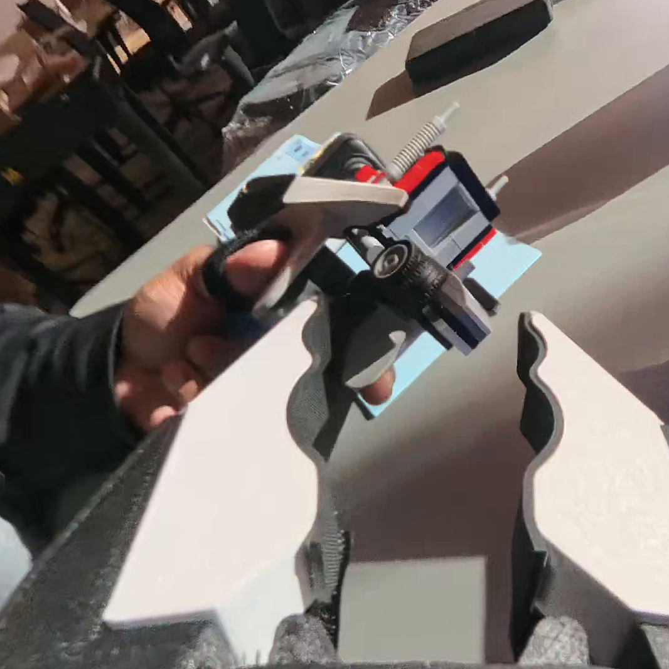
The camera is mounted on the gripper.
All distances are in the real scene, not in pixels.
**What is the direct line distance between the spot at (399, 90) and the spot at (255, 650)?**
roughly 0.501 metres

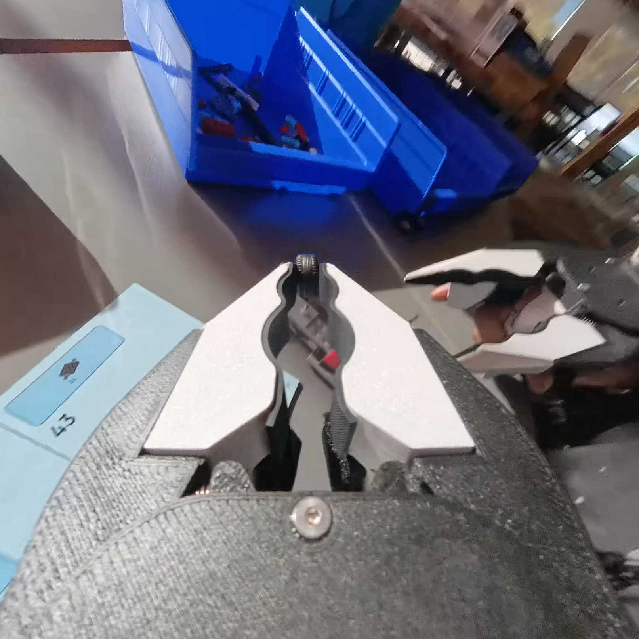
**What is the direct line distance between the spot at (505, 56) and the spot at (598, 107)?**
roughly 0.865 metres

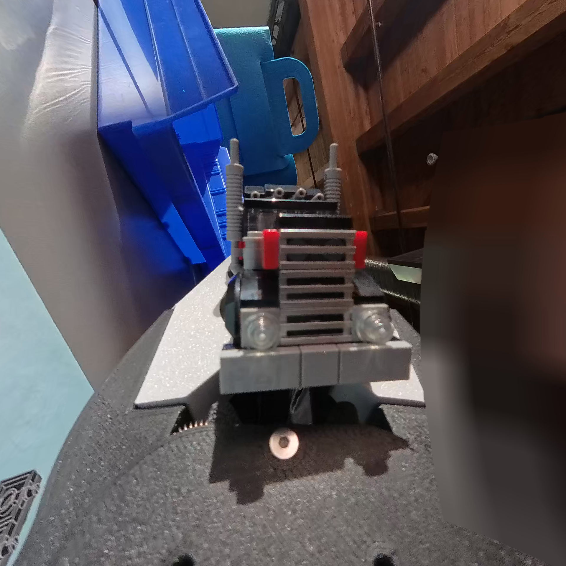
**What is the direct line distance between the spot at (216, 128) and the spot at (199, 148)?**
roughly 0.048 metres

